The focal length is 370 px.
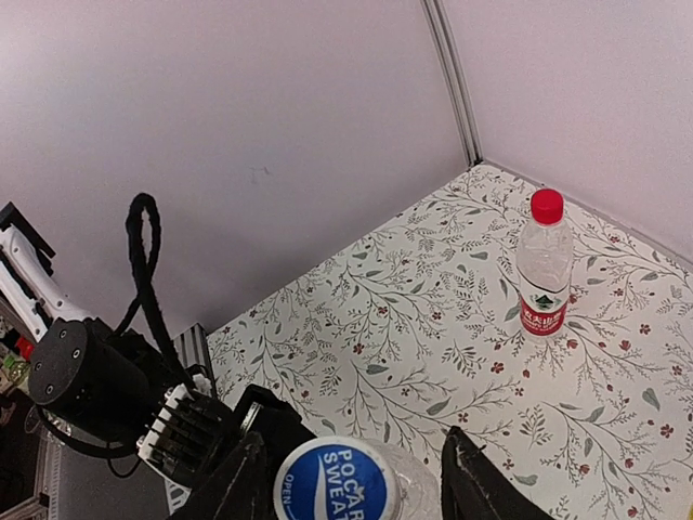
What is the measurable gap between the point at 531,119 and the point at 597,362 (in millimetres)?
442

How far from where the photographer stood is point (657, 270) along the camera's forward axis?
414mm

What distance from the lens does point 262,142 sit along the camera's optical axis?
2.055 feet

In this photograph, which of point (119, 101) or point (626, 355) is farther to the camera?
point (119, 101)

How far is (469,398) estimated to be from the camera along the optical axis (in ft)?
1.375

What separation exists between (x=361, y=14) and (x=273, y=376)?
651 mm

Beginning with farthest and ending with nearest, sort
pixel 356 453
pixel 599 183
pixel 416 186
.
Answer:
pixel 416 186 → pixel 599 183 → pixel 356 453

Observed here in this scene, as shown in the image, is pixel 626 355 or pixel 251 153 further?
pixel 251 153

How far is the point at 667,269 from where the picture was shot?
1.334ft

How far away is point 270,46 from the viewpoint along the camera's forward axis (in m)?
0.547

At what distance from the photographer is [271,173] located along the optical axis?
662 mm

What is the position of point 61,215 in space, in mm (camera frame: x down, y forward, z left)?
(-76, 516, 509)

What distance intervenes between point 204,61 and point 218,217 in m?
0.284

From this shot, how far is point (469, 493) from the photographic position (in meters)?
0.067

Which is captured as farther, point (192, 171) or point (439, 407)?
point (192, 171)

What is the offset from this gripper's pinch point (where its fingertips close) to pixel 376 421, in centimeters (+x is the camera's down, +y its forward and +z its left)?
(15.9, 35.1, -3.5)

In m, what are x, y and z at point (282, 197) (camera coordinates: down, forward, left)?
(-0.115, 0.694, 0.126)

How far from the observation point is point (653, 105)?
34.7 centimetres

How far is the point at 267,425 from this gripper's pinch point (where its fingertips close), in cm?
10.2

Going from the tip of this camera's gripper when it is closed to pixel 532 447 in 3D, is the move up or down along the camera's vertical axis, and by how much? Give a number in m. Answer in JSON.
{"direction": "down", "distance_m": 0.160}

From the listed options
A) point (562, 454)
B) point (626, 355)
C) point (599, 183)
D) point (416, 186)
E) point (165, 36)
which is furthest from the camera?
point (416, 186)

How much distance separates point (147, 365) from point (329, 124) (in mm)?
543

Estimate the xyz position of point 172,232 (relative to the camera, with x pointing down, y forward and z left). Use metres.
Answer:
(-0.048, 0.631, 0.324)

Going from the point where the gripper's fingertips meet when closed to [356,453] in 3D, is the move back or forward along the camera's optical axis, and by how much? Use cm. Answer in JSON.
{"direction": "back", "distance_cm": 1.7}

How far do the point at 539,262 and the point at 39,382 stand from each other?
1.367 ft

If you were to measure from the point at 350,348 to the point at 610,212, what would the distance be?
1.659ft

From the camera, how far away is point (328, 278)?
0.686 meters
